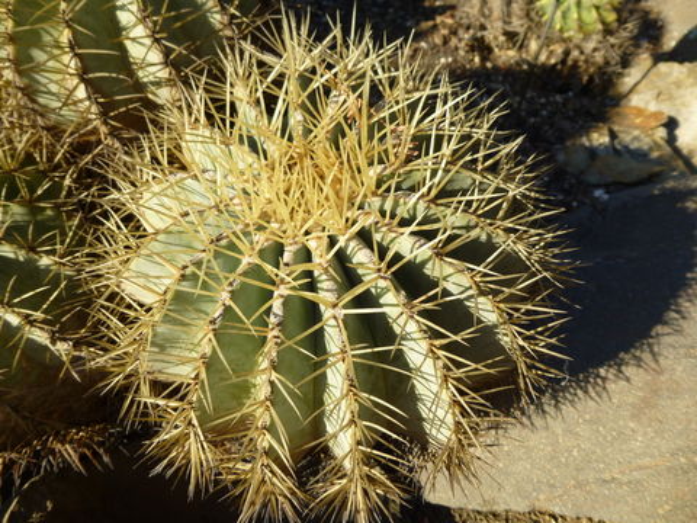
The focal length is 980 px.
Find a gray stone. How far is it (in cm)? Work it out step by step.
Location: (622, 148)
Edge pixels: (558, 160), (665, 141)
Apparent size = √((665 − 558)² + (160 − 141)²) = 109 px
Actual size ≈ 15.0 cm
Distance from the camera = focal length × actual size ÷ apparent size = 980 × 15.0 ÷ 109 = 134.9 cm
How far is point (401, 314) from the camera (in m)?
0.805
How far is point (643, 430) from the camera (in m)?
1.016
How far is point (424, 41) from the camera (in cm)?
142.9
